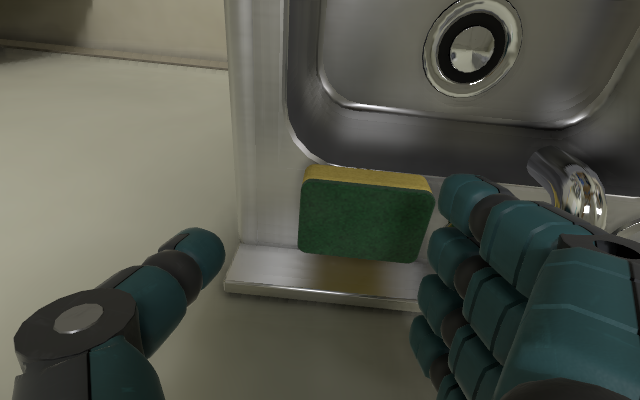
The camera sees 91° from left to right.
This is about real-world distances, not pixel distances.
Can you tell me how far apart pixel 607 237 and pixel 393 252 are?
160 mm

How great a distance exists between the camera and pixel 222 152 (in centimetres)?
48.1

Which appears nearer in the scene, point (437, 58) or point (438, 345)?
point (438, 345)

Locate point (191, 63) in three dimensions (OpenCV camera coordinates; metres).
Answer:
(-0.391, -0.416, 0.968)

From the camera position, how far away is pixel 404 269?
28.1cm

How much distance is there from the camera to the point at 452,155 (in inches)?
10.93

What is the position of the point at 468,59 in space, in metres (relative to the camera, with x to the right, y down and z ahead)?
(0.144, -0.136, 0.308)

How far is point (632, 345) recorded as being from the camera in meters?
0.049

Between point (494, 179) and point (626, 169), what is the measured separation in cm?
12.7

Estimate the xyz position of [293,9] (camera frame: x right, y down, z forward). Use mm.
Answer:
(-17, -122, 204)

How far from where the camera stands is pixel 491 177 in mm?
254

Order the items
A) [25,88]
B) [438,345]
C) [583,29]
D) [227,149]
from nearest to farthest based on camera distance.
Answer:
[438,345], [583,29], [227,149], [25,88]

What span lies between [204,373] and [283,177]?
0.477 ft

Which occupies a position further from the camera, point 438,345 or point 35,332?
point 438,345

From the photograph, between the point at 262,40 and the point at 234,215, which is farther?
the point at 234,215

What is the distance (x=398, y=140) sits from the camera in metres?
0.292

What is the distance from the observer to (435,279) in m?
0.167

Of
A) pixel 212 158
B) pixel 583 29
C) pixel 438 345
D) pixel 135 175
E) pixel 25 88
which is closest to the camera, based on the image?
pixel 438 345

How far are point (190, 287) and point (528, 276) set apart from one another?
0.421 ft

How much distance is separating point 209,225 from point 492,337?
28.2 centimetres

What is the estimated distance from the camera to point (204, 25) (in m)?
0.981

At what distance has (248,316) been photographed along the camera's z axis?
9.56 inches

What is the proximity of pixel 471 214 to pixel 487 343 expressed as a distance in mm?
48
